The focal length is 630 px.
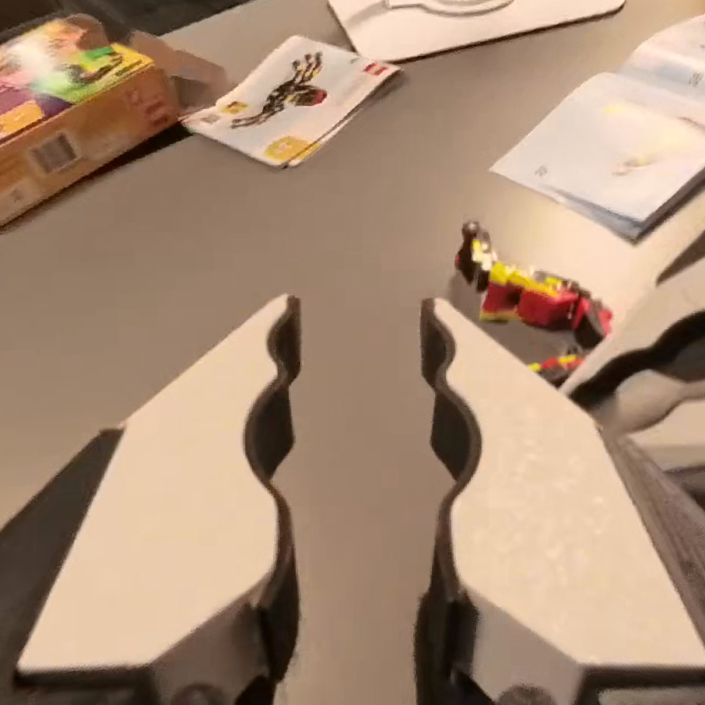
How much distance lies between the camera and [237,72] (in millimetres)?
521

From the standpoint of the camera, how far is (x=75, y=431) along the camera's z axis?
0.302m

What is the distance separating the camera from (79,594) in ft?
0.230

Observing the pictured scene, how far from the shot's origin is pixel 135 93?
438 millimetres

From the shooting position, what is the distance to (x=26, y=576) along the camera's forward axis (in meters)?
0.072

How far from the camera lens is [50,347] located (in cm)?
34.2
